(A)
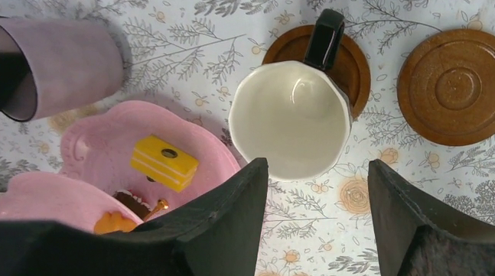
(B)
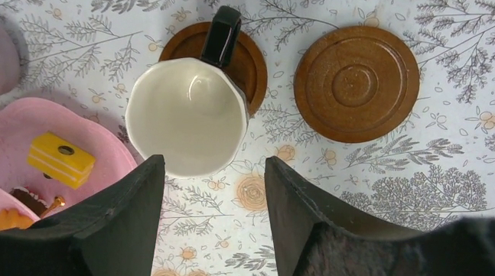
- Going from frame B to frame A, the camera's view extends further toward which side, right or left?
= left
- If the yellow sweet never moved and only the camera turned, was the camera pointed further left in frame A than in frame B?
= yes
